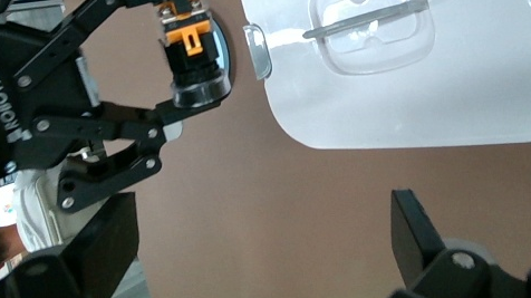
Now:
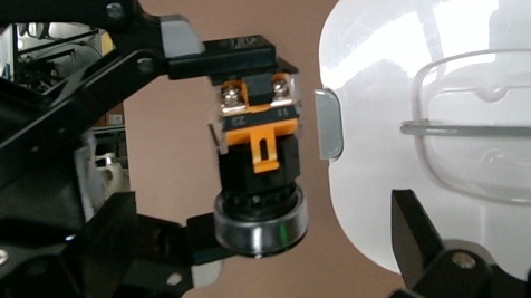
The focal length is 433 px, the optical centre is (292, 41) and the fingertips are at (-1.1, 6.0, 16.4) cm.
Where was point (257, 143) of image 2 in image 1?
[187, 37]
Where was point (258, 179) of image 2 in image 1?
[191, 60]
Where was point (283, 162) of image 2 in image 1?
[205, 47]
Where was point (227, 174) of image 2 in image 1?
[173, 62]
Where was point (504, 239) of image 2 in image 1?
[385, 97]
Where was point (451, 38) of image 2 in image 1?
out of view
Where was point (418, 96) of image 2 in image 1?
[316, 12]
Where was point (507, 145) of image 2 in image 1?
[375, 31]
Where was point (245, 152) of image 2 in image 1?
[181, 44]
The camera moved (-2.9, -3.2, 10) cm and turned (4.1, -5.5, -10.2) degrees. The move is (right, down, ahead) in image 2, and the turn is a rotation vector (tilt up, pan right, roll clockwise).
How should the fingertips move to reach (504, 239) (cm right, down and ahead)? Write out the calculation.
Same point in image 1: (385, 97)
Lens distortion: small
Corrected for the turn = (385, 97) rotated by (-4.1, 5.5, 10.2) degrees = (416, 151)
Parallax in x = 416 - 504 = -88 px
Pixels from centre = 416 - 292 = 124 px
Depth = (focal length · move right - pixels from centre · move ahead) / parallax = (433 · (-2.9) - 124 · 10) / (-88) = (-1255.7 - 1240) / (-88) = -2495.7 / (-88) = 28.4 cm
Right of the camera ≈ 14.1 cm
Down from the camera ≈ 13.1 cm
From the fingertips = (right, down, depth) - fingertips = (14.1, 13.1, 28.4) - (-1.1, 6.0, 16.4) = (15.2, 7.1, 12.0) cm
Between the fingers? no
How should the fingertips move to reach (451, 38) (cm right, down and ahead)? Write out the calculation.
Same point in image 1: out of view, so can't triangulate
Depth by eye ≈ 30.6 cm
Right of the camera = (x - centre x) · depth / focal length = (451 - 292) · 30.6 / 433 = 11.2 cm
Down from the camera = (y - centre y) · depth / focal length = (38 - 41) · 30.6 / 433 = -0.2 cm
From the fingertips = (right, down, depth) - fingertips = (11.2, -0.2, 30.6) - (-1.1, 6.0, 16.4) = (12.3, -6.2, 14.2) cm
Between the fingers? no
